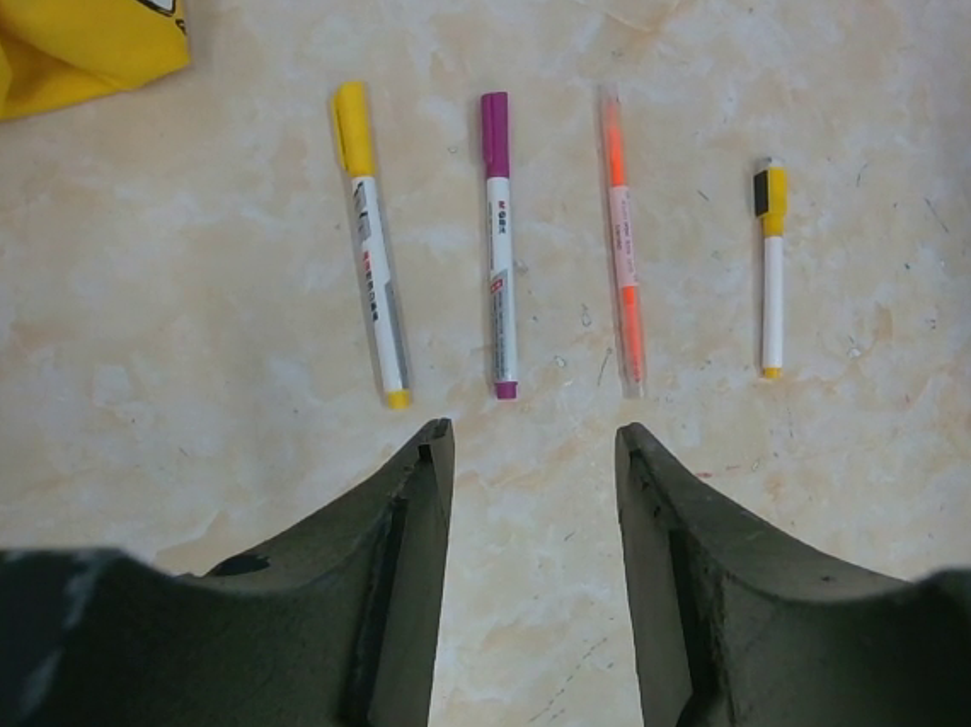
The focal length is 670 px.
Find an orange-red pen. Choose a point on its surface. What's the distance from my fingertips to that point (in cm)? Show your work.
Where the fingertips would meet: at (537, 441), depth ≈ 14.9 cm
Orange-red pen: at (632, 341), depth ≈ 31.6 cm
Ahead = object depth − fingertip depth = 31.6 − 14.9 = 16.7 cm
Right of the fingertips ≈ 4.6 cm
Down from the fingertips ≈ -2.6 cm
Straight-line distance = √(ahead² + right² + down²) = √(16.7² + 4.6² + (-2.6)²) = 17.5 cm
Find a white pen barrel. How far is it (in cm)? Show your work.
Position in the image: (772, 244)
Opposite edges: (772, 237), (772, 368)
Span in the image = 368 − 237 = 131 px
True span ≈ 6.7 cm
Distance = focal length × true span / span in the image = 670 × 6.7 / 131 = 34.3 cm
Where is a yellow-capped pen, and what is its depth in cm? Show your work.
Position in the image: (351, 114)
Opposite edges: (345, 84), (396, 407)
Span in the image = √((396 − 345)² + (407 − 84)²) = 327 px
True span ≈ 14.0 cm
Distance = focal length × true span / span in the image = 670 × 14.0 / 327 = 28.7 cm
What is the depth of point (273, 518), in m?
0.27
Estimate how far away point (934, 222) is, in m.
0.38
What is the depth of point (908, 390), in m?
0.37
